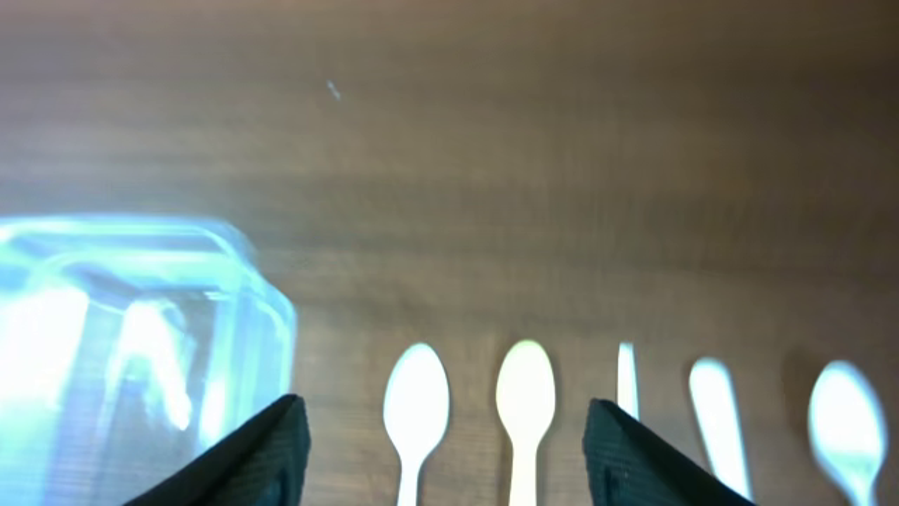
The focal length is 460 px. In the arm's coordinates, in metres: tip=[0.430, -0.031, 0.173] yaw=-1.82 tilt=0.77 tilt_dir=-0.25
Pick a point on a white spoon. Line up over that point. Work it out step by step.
White spoon: pixel (416, 398)
Where the gripper would land: (446, 414)
Offset right in the picture ≈ -0.018 m
Offset up in the picture ≈ 0.009 m
Picture right, in the arm's axes = (cos(yaw), sin(yaw)) = (cos(-1.82), sin(-1.82)) = (-0.247, -0.969)
Picture up, in the arm's axes = (-sin(yaw), cos(yaw)) = (0.969, -0.247)
Move = offset right × picture right + offset up × picture up = -0.018 × (-0.247, -0.969) + 0.009 × (0.969, -0.247) = (0.013, 0.015) m
Target = tip + move = (0.430, -0.031) + (0.013, 0.015) = (0.443, -0.016) m
Distance to move = √(0.013² + 0.015²) = 0.01985 m
Lined up before moving (within 0.02 m)? 0.01985 < 0.02, so yes
